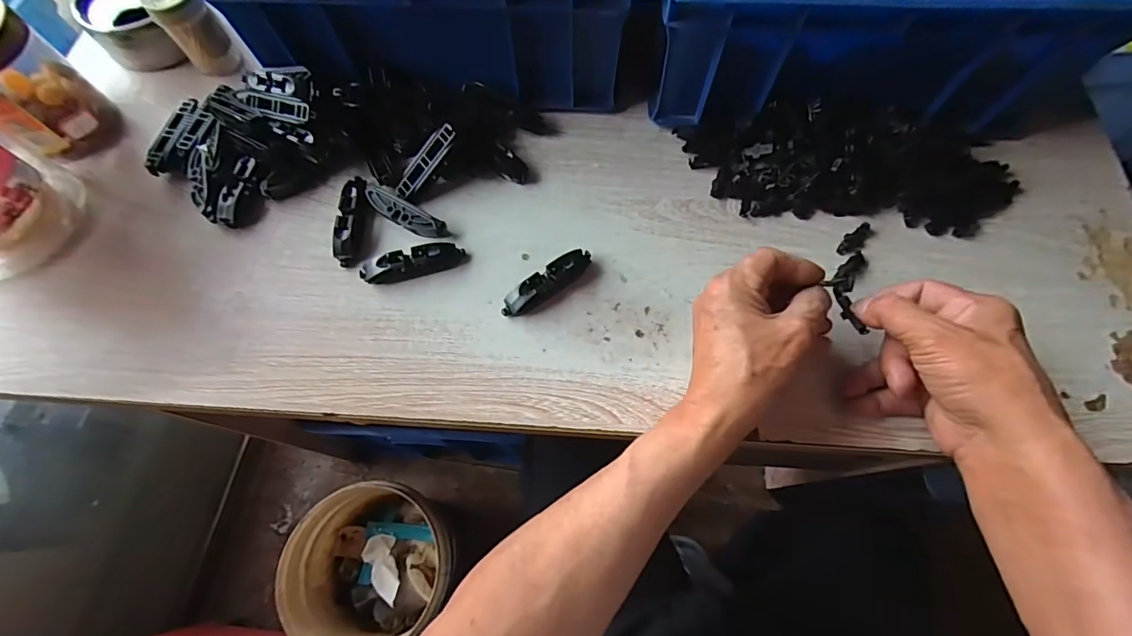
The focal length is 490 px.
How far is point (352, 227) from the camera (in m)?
0.40
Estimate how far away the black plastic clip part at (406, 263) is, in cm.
39.3
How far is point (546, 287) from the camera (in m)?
0.38
